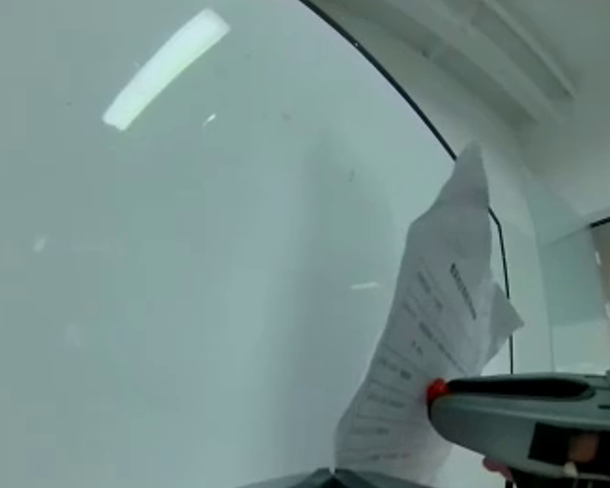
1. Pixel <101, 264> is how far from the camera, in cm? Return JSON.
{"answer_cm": 11.1}
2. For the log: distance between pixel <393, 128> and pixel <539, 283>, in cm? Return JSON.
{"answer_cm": 96.1}
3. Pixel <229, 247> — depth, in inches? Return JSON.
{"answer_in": 6.1}
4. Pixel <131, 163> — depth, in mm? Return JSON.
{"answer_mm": 133}
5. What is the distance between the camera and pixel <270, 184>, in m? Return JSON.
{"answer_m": 0.188}
